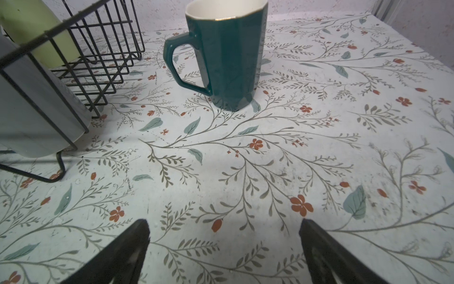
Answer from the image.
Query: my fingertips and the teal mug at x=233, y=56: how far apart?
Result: 14.4 cm
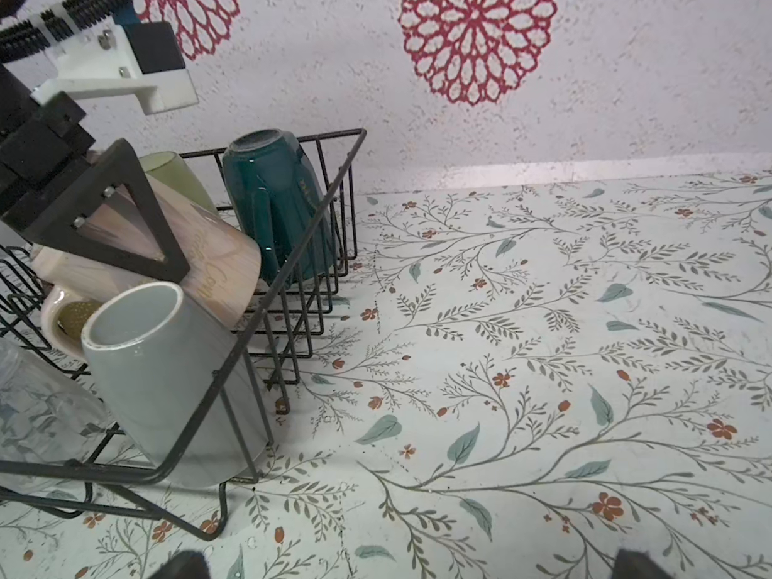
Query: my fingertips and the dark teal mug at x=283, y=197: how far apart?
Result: 32.5 cm
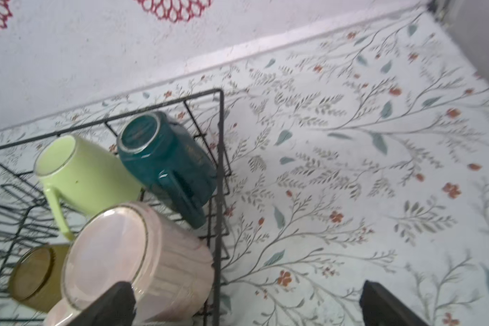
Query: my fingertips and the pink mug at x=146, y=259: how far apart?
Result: 10.9 cm
